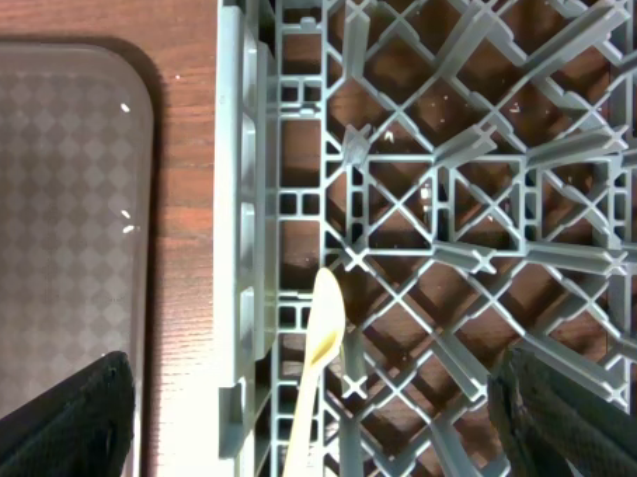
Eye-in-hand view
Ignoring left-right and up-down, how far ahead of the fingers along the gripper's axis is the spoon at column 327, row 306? ~139 millimeters
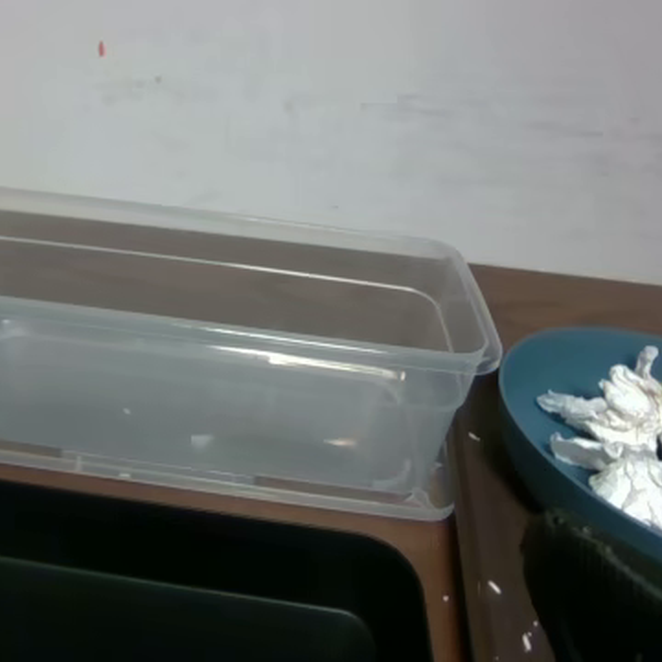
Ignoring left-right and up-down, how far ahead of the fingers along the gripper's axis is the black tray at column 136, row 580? ~121 millimeters
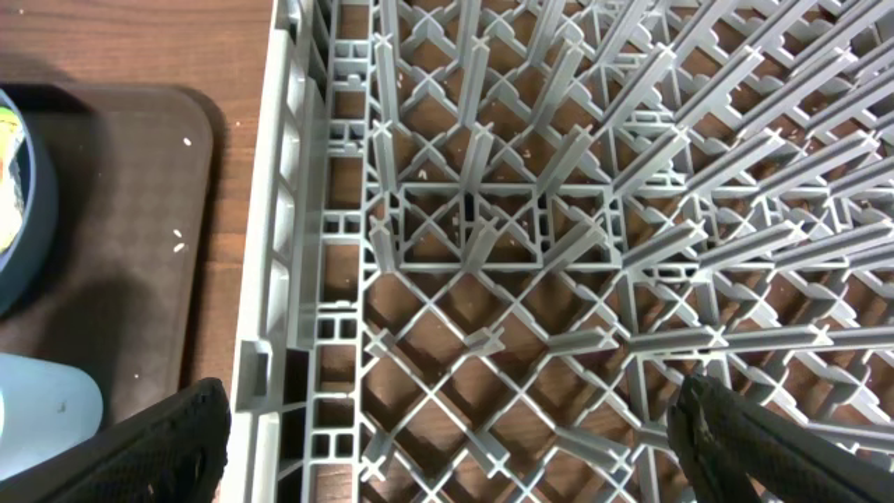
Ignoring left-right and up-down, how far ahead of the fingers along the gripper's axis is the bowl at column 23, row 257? ~154 millimeters
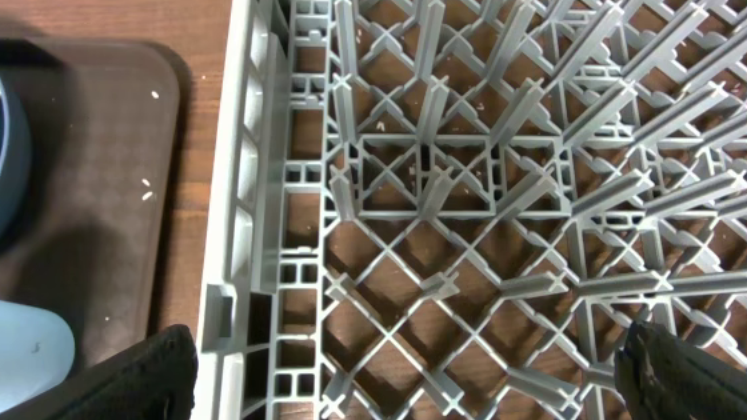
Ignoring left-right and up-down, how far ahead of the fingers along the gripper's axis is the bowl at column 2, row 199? ~158 millimeters
